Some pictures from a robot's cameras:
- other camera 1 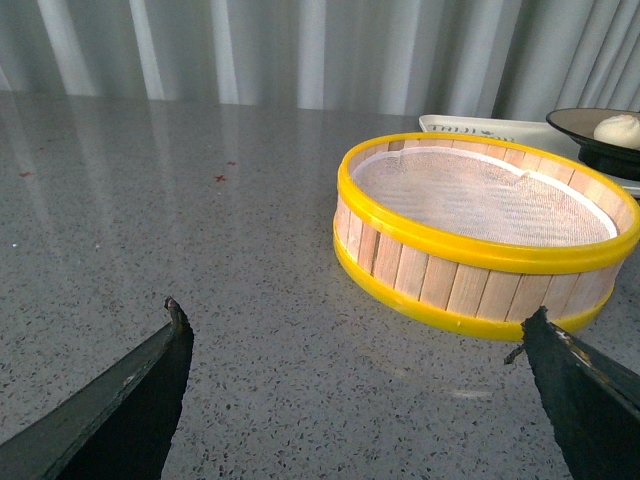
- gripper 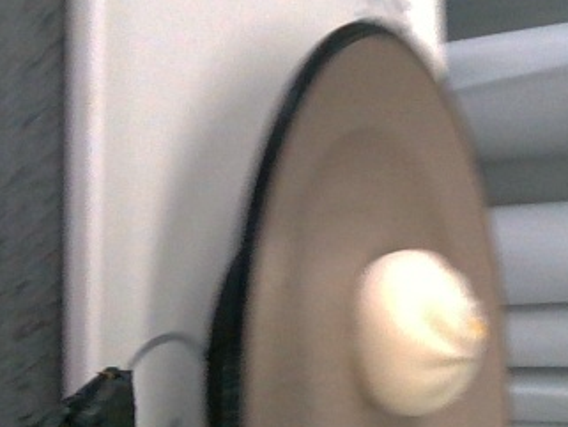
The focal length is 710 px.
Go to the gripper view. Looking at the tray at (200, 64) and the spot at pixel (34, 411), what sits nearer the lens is the spot at pixel (34, 411).
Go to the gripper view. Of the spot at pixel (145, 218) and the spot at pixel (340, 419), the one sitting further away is the spot at pixel (340, 419).
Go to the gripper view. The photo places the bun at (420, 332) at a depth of 23 cm.
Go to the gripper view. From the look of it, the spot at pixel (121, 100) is 19 cm from the camera.
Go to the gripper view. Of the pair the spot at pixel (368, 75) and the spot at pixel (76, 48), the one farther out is the spot at pixel (368, 75).
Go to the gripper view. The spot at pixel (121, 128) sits 19 cm from the camera.
